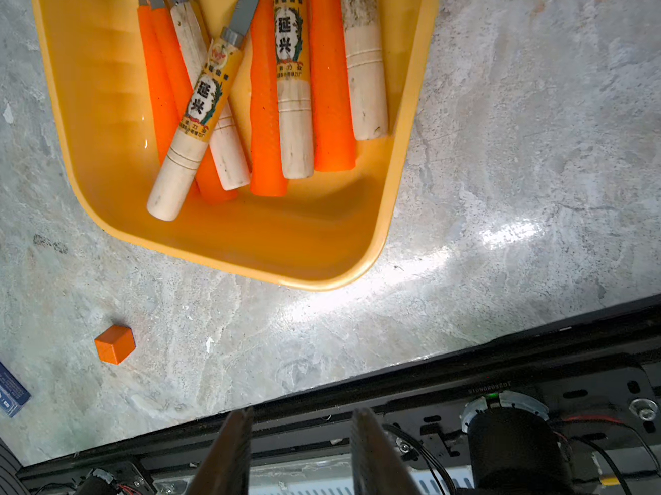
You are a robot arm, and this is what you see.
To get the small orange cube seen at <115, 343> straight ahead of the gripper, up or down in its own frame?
down
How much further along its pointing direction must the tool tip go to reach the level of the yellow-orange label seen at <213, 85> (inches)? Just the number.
7.3
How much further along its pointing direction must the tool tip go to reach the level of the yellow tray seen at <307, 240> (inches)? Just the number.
6.6
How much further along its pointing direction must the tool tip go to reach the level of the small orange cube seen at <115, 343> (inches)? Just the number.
9.4
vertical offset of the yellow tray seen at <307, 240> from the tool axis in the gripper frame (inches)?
1.3 down
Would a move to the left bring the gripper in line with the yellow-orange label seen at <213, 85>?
Yes.
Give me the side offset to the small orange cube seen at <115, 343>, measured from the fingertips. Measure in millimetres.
214 to the left
